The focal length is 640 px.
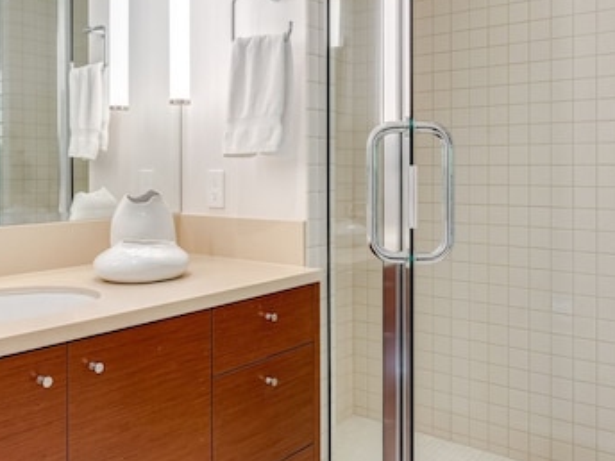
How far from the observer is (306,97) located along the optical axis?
6.17ft

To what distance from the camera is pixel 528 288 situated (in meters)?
2.60

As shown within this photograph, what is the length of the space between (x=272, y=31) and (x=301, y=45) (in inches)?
4.8

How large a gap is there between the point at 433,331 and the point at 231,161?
3.36 feet

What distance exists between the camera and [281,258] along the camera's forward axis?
75.9 inches

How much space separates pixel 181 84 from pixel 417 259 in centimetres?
93

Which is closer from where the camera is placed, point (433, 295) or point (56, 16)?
point (56, 16)

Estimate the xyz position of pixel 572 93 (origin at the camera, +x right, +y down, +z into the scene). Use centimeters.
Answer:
(99, -52, 244)

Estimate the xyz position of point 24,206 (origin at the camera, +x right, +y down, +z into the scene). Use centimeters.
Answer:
(-80, -7, 176)

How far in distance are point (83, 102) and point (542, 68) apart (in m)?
1.71

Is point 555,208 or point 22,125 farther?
point 555,208

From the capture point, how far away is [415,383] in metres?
1.93

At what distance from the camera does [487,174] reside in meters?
2.59

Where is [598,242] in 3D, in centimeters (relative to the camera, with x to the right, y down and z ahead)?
(107, 4, 246)

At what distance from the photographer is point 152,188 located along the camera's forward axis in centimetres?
210

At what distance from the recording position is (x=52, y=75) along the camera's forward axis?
1792mm

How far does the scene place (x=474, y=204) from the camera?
2.62 meters

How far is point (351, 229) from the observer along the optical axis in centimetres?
195

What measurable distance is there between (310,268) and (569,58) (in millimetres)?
1359

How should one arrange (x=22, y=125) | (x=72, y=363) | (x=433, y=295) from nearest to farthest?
1. (x=72, y=363)
2. (x=22, y=125)
3. (x=433, y=295)

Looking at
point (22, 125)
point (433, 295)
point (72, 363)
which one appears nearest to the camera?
point (72, 363)

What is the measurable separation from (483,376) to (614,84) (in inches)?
48.1

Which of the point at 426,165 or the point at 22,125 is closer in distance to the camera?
the point at 22,125
